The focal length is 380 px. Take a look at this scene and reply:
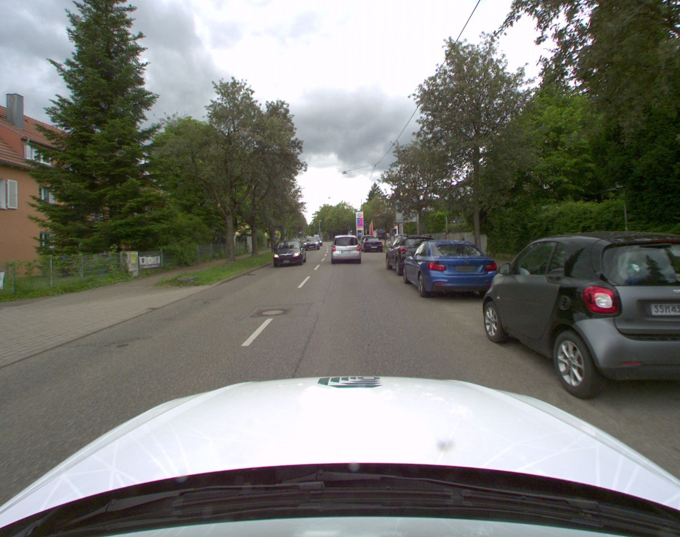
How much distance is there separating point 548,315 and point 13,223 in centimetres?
2772

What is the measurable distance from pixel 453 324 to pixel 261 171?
1705 centimetres

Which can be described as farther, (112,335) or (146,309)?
(146,309)

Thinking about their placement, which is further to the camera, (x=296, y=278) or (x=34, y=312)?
(x=296, y=278)

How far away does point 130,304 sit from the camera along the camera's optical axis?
10402 millimetres

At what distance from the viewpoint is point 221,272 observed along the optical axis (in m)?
17.0

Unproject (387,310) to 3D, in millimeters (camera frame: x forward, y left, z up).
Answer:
(7804, -965, -818)

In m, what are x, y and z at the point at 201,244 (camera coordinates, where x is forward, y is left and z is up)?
(27.31, 9.94, 1.73)

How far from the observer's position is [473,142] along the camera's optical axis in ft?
39.7

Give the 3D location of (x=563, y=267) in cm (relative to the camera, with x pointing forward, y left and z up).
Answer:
(388, -230, 2)

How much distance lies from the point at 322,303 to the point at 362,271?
782 centimetres

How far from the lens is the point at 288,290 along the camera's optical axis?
1121 cm

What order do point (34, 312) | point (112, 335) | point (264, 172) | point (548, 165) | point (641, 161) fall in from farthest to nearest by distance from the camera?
point (264, 172) → point (548, 165) → point (34, 312) → point (641, 161) → point (112, 335)

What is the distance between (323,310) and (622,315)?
17.3ft

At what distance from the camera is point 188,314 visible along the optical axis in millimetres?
8565

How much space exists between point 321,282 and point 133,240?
36.5 ft

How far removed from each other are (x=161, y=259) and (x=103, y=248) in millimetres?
2610

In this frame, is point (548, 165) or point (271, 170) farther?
point (271, 170)

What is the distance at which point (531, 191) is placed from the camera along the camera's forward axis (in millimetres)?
16675

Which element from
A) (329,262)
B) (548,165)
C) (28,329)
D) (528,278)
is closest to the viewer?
(528,278)

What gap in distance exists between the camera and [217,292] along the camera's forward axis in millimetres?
11888

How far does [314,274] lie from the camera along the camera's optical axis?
1531 cm

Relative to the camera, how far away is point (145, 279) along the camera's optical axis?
16.4 m
